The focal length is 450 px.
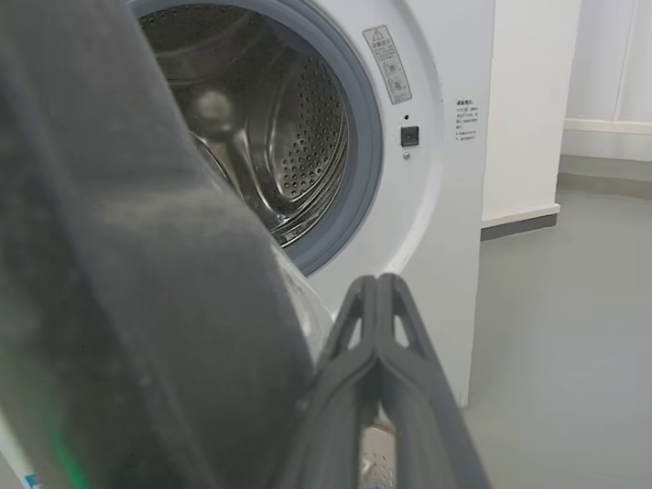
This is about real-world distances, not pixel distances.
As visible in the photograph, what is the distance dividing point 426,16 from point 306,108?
0.435 metres

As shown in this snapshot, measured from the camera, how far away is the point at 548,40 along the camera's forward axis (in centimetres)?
111.1

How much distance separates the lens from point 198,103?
825 mm

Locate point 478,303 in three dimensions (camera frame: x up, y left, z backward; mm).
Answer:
(-141, -361, -1032)

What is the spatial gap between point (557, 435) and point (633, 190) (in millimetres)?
1301

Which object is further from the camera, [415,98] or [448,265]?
[448,265]

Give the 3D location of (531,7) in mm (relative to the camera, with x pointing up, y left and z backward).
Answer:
(599, -511, -1070)

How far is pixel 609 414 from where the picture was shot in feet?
2.263

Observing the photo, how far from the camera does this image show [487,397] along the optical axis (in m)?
0.766

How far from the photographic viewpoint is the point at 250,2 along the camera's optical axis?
43.5 cm

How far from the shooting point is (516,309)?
0.994 metres

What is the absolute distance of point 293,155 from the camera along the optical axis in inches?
35.37

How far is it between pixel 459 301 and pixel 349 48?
0.362 metres

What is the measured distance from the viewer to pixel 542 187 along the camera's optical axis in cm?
129.7

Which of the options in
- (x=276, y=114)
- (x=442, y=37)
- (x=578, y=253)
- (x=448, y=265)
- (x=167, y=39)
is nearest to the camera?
(x=442, y=37)

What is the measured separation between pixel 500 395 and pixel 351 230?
457 millimetres

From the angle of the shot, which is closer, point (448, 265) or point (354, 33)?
point (354, 33)

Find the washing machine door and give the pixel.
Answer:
(91, 306)
